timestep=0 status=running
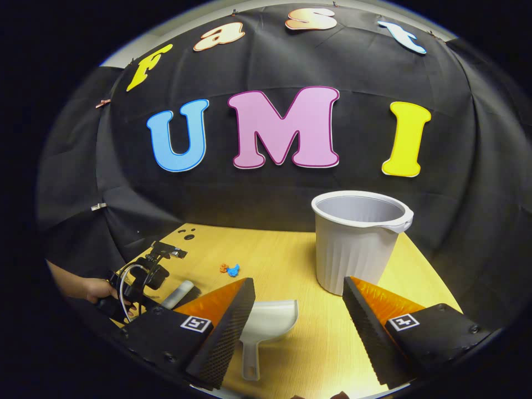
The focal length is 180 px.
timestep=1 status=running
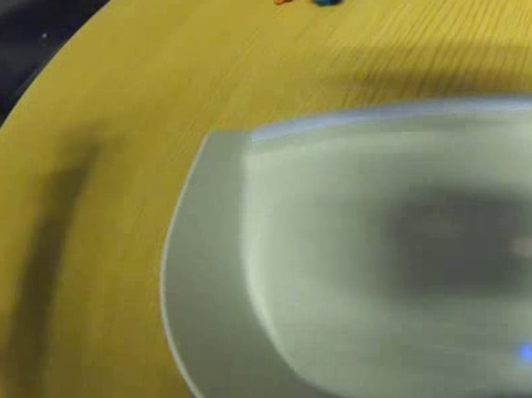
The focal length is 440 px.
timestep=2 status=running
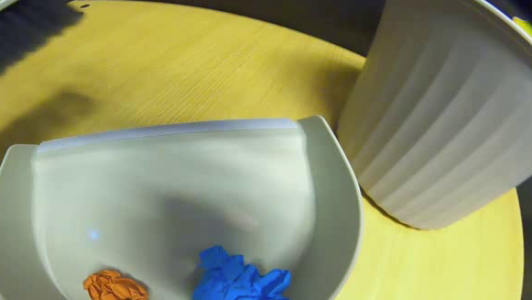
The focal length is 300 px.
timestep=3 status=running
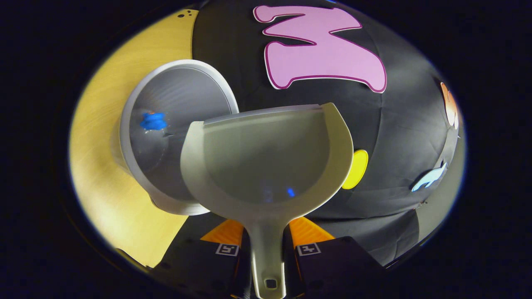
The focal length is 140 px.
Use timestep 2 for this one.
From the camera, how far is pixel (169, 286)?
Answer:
Approximately 5 inches.
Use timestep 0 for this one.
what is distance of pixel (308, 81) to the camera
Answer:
I'd say 16 inches.
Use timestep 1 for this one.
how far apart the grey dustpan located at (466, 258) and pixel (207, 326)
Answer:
It comes to 4 inches.
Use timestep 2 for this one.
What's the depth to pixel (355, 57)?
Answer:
It's roughly 17 inches from the lens.
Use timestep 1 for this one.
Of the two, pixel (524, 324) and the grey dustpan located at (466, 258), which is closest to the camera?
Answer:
Pixel (524, 324), it seems.
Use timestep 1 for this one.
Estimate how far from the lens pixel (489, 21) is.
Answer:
Looks like 8 inches.
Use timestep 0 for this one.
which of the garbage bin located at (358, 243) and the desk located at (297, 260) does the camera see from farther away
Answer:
The desk, by depth.
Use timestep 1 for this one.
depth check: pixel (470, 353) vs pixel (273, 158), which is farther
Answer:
It would be pixel (273, 158).
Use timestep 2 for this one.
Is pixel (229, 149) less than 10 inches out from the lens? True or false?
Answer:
True.
